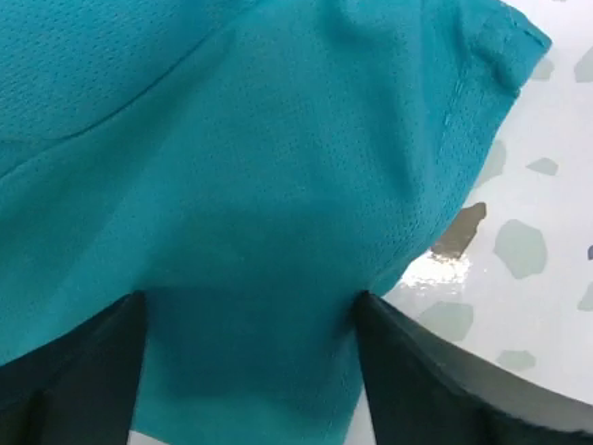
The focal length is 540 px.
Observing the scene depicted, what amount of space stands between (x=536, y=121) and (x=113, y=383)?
125 mm

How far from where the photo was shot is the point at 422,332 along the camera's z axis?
0.11 meters

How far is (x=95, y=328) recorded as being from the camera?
110 mm

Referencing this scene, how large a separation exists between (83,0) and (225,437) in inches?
4.74

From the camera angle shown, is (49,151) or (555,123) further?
(555,123)

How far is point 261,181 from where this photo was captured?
0.441 ft

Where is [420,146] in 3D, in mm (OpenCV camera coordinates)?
(30, -18, 133)

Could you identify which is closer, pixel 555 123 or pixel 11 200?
pixel 11 200

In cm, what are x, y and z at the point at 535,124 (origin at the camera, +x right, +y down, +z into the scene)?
(6.3, -2.6, 14.8)

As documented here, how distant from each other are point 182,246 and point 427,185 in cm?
6.4

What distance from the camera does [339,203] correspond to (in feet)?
0.45

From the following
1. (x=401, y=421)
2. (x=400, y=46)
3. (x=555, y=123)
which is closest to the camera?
(x=401, y=421)

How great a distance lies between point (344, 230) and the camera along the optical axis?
0.451ft

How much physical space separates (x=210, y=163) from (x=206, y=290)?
34mm

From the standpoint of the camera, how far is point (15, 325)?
0.452 feet

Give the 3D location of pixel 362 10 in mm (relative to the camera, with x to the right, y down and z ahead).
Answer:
(15, -48, 125)

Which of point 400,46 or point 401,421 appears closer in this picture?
point 401,421

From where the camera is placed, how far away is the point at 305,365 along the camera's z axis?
14.8cm

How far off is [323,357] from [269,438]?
0.03 metres

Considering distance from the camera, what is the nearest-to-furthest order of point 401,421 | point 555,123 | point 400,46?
point 401,421, point 400,46, point 555,123

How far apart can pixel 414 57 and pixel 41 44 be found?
8.3 cm

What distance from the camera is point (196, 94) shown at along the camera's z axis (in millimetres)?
128

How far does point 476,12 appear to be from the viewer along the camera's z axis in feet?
0.43
